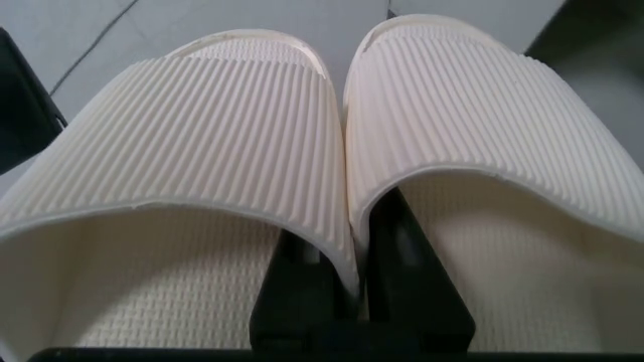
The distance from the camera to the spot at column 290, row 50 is 16.7 cm.
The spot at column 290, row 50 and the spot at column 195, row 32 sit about 84.4 cm from each other.
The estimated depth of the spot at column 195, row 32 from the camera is 87.7 cm.
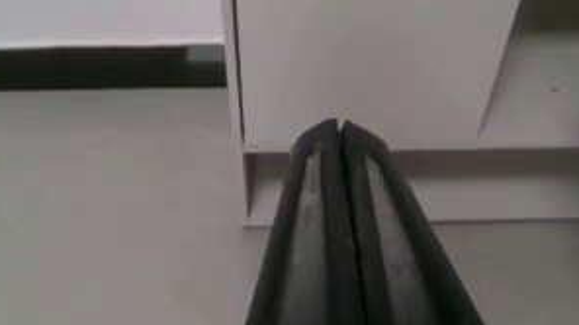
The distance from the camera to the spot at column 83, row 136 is 94.4 cm.
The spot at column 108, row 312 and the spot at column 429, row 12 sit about 50.3 cm from each other.
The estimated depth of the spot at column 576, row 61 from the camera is 83.9 cm.
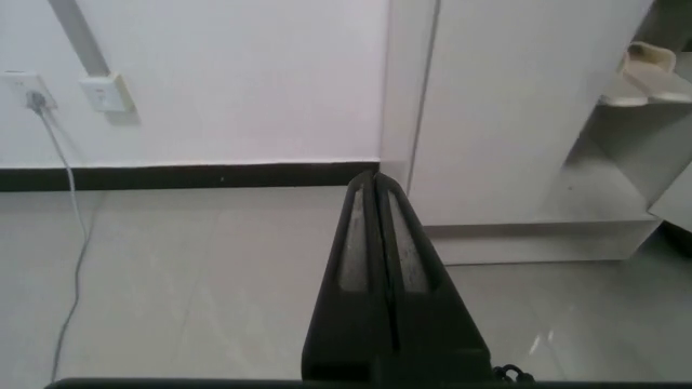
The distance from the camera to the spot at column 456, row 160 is 59.9 cm.
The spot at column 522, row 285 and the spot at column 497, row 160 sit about 35.5 cm from each other.
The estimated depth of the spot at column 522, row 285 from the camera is 79.5 cm.
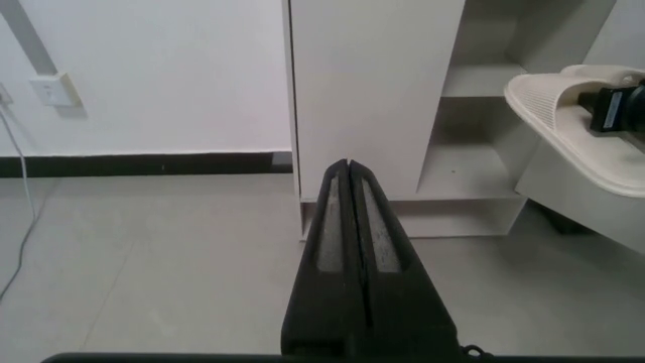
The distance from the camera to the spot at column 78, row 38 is 79.8 cm.
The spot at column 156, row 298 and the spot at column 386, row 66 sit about 70.4 cm from each other.
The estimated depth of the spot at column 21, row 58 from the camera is 82.1 cm.
